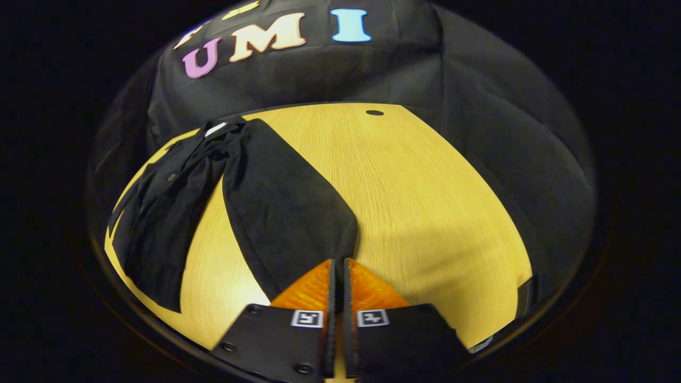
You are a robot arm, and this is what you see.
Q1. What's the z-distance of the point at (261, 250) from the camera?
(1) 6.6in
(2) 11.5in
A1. 1

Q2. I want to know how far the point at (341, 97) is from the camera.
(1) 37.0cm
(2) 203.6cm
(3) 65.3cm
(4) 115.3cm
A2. 3

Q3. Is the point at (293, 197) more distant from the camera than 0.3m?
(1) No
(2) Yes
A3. 1

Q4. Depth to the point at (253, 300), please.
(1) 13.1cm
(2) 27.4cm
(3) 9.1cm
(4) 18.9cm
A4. 1

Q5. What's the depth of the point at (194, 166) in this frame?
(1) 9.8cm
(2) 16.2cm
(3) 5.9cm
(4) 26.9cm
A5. 4

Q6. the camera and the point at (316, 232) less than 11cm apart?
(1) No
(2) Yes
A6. 1

